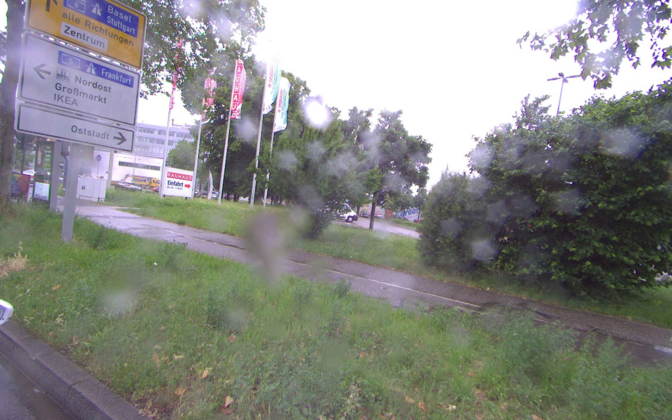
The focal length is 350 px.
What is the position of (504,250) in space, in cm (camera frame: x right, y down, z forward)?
(461, 81, 952)

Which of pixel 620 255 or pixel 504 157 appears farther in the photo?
pixel 504 157

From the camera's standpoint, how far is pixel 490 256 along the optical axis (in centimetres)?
931

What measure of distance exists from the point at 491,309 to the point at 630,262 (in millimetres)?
3296

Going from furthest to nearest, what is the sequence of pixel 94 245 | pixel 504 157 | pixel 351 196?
pixel 351 196 > pixel 504 157 > pixel 94 245

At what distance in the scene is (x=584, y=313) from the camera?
23.6ft

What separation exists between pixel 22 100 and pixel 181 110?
2.68m

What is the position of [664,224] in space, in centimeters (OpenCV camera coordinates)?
(681, 11, 719)

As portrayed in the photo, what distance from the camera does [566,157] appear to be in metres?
7.81

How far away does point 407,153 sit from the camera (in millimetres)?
19468

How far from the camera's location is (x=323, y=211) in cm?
1360

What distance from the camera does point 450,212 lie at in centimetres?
946

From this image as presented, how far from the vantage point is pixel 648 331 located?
6.36 metres

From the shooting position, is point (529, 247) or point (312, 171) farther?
point (312, 171)

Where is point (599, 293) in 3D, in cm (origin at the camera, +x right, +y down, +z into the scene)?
(608, 166, 802)

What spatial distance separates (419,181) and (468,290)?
42.5 feet

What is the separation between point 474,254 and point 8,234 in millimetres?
10752

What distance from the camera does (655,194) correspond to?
6.76m

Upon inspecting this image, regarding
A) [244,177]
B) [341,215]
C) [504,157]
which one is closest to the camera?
[504,157]

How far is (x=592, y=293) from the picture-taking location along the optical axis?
7.90 metres

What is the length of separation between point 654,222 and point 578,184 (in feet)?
5.53

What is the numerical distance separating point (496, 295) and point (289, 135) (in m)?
8.66

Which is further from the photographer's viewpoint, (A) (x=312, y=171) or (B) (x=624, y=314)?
(A) (x=312, y=171)
